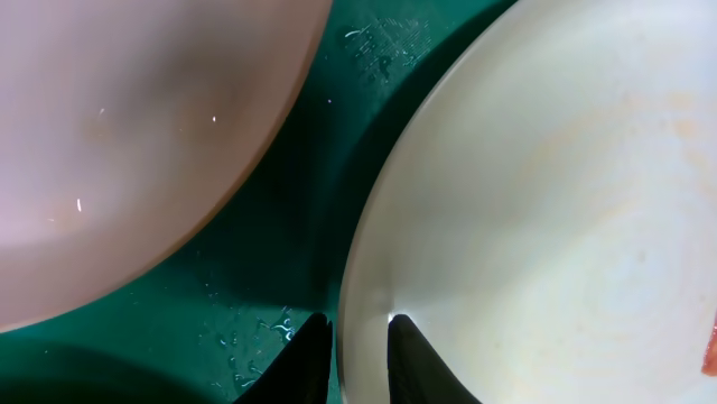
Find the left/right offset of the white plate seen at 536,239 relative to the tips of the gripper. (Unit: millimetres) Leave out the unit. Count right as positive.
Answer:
51
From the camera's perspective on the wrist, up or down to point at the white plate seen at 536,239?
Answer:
up
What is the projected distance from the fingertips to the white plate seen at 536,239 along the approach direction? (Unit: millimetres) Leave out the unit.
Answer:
18
